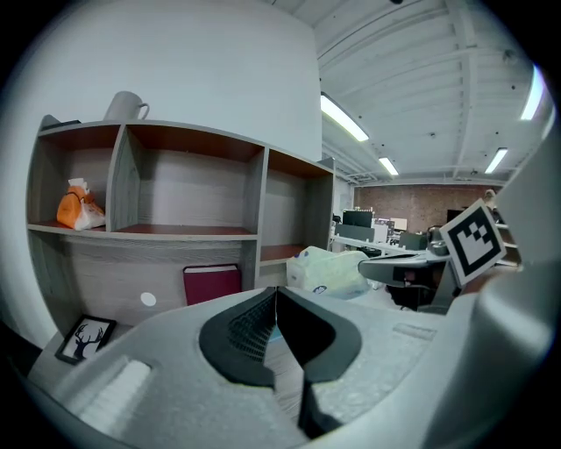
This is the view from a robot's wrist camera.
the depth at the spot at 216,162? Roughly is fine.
approx. 34 cm
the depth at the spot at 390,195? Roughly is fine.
approx. 349 cm
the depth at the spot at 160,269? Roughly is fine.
approx. 28 cm
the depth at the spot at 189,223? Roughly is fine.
approx. 32 cm
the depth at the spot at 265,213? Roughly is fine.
approx. 44 cm
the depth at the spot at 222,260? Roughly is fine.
approx. 38 cm
